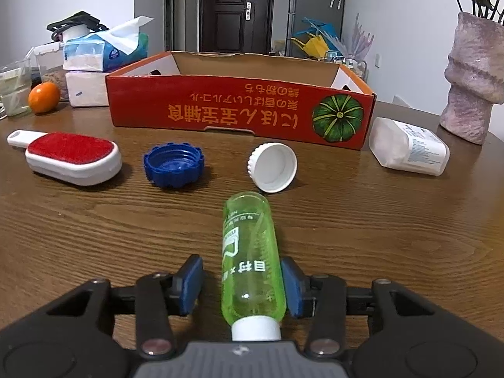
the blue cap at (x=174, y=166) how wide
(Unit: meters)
0.051 m
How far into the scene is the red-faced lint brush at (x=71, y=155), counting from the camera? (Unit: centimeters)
22.7 cm
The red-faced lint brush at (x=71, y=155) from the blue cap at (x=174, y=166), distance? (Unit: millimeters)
99 mm
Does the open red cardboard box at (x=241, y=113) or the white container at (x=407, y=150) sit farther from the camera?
the open red cardboard box
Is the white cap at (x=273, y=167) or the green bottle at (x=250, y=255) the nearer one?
the green bottle
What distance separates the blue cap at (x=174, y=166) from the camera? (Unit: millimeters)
242 mm
